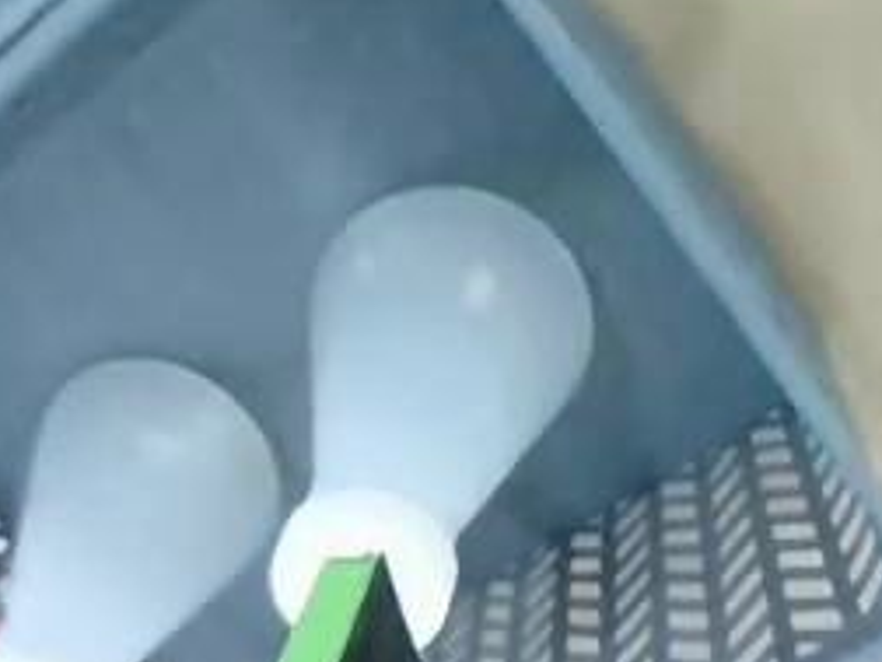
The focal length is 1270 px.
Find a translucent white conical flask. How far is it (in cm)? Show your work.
Location: (453, 323)
Opposite edges: (311, 390), (537, 436)
Size in pixels = √((537 - 311)² + (436 - 390)²) = 231 px
Real size ≈ 6.0 cm
Distance from the camera = focal length × real size / size in pixels = 1270 × 6.0 / 231 = 33.0 cm
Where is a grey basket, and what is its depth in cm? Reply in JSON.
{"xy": [341, 26], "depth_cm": 35.4}
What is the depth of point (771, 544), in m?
0.335
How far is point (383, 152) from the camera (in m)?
0.367
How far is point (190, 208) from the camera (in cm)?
37.5
